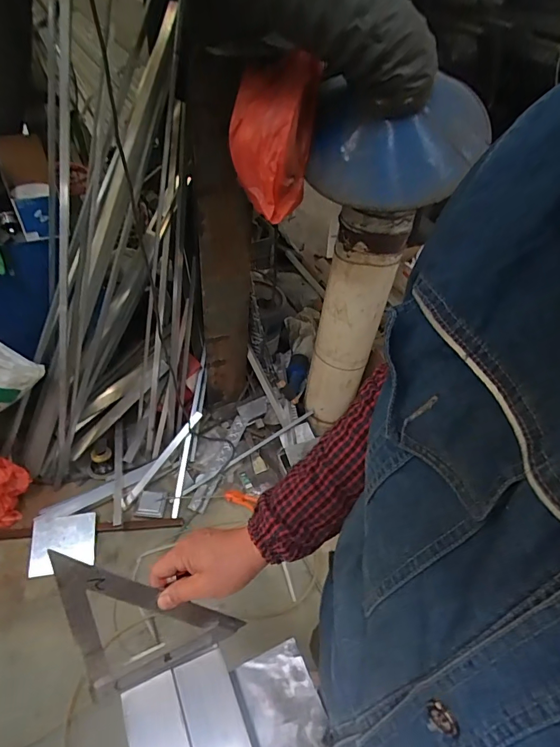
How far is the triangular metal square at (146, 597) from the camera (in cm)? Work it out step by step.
Endpoints: (48, 553), (244, 625)
Actual span ≈ 25.1 cm
Span in pixels = √((244 - 48)² + (625 - 553)²) = 209 px
Focal length ≈ 420 px
Depth = focal length × actual span / span in pixels = 420 × 25.1 / 209 = 50.4 cm
